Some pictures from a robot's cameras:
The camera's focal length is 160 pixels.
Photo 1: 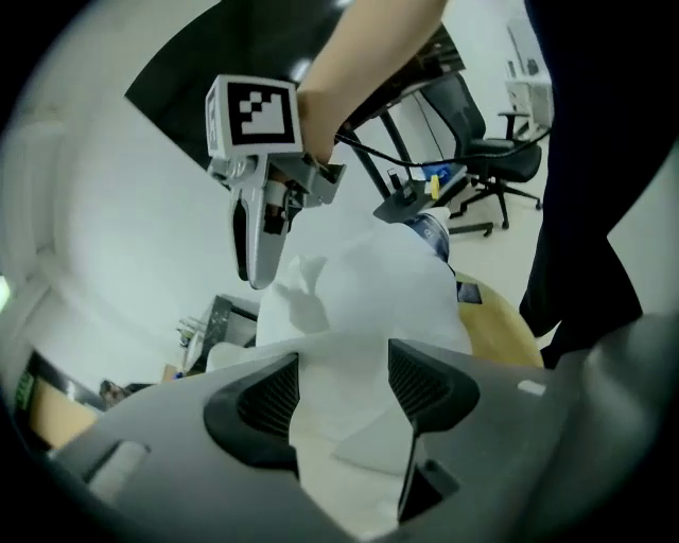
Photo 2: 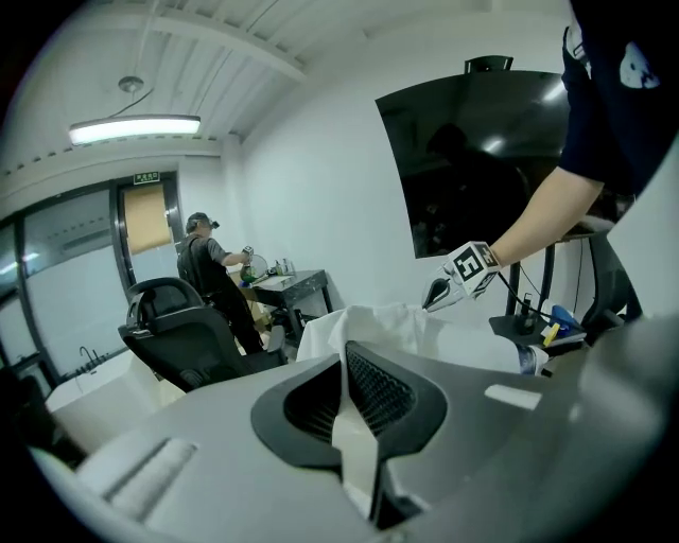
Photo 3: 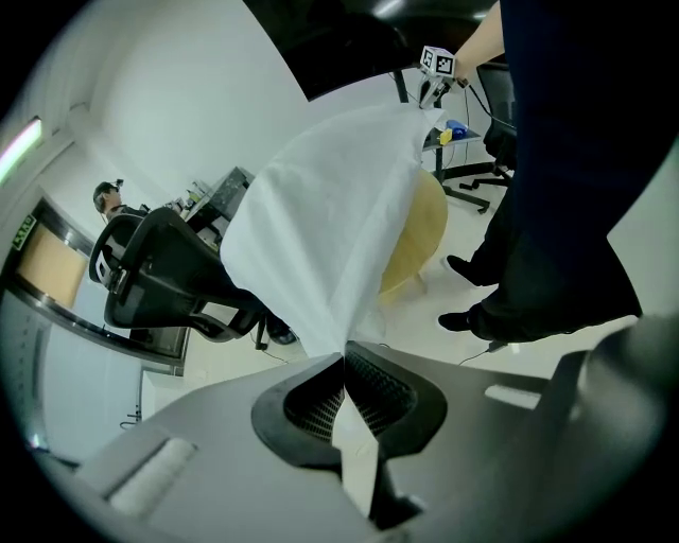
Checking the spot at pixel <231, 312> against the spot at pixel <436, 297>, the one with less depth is the spot at pixel <231, 312>.
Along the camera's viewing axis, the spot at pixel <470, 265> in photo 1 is 89 cm out.
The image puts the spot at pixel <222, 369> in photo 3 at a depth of 123 cm.
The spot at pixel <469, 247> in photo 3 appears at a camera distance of 92 cm.
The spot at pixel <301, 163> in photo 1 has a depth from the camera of 13 cm.
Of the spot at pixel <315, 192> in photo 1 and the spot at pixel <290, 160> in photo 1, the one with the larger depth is the spot at pixel <315, 192> in photo 1.
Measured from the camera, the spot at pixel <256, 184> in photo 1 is 12 cm away.
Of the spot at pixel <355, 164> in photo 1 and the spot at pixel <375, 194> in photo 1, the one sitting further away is the spot at pixel <375, 194> in photo 1.
